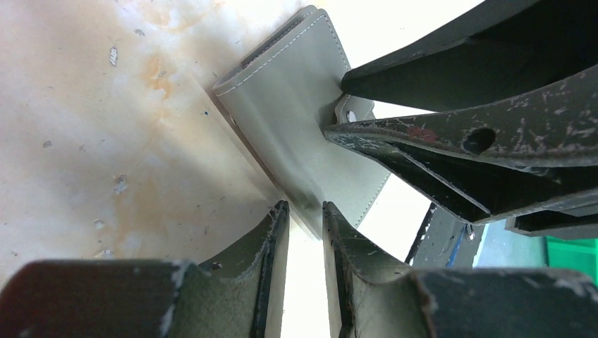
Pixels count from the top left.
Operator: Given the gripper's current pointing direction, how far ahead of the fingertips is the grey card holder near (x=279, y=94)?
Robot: about 3.2 centimeters
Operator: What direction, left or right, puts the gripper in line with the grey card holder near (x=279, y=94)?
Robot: left
